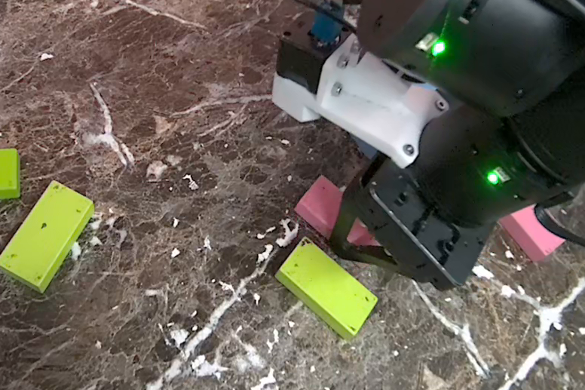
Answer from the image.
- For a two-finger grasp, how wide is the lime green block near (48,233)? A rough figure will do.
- 3 cm
